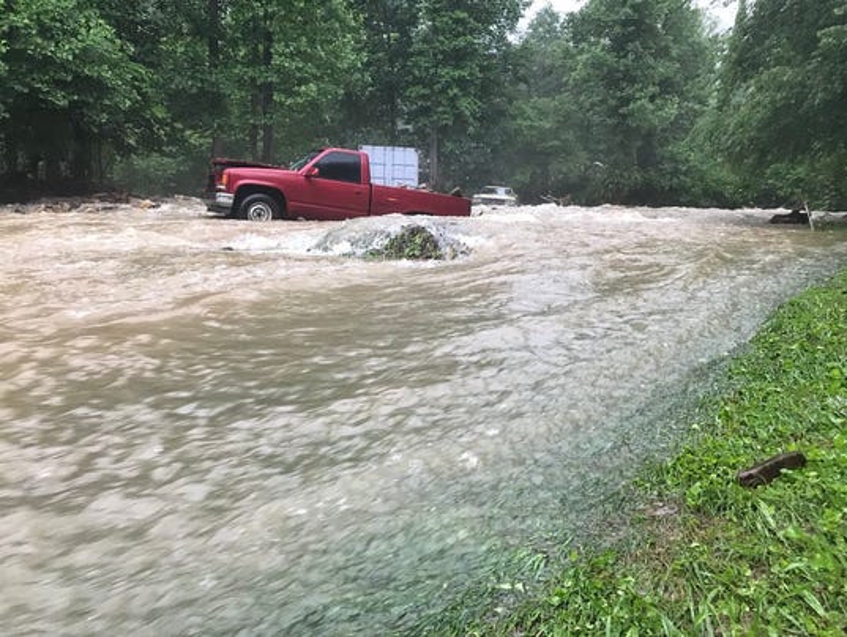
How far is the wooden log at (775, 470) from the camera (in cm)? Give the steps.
Edges: (738, 484), (804, 454)
True size: about 30.4 cm
Size in pixels = sqrt((804 - 738)^2 + (484 - 454)^2) = 72 px
Focal length: about 680 px
Depth = focal length * true size / size in pixels = 680 * 30.4 / 72 = 287.1 cm
